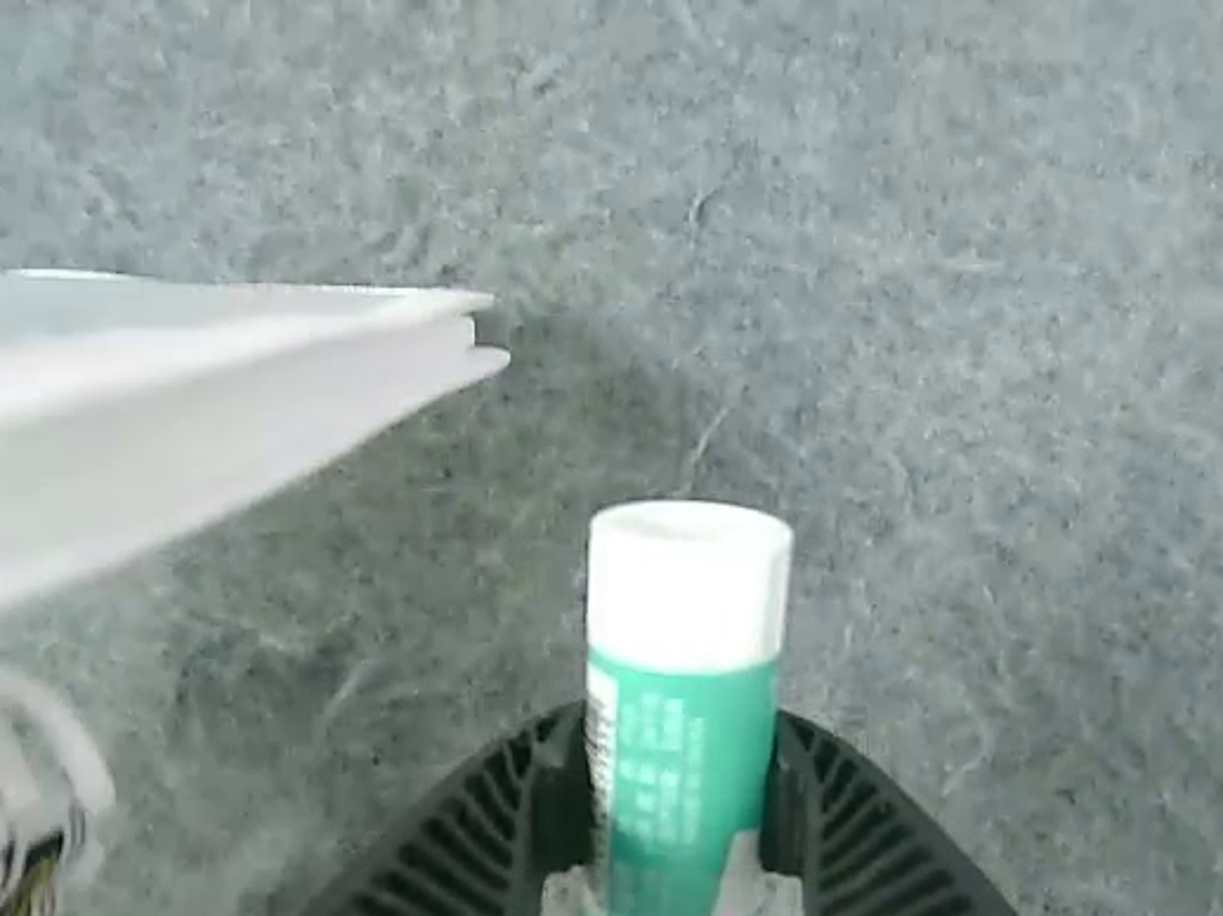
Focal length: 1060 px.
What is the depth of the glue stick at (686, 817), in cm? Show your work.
Actual size ≈ 1.9 cm
Endpoints: (595, 815), (757, 820)
Size in the image = √((757 − 595)² + (820 − 815)²) = 162 px
Distance = focal length × actual size ÷ size in the image = 1060 × 1.9 ÷ 162 = 12.4 cm
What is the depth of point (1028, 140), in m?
0.303
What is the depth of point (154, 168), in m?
0.289
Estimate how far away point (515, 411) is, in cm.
27.5
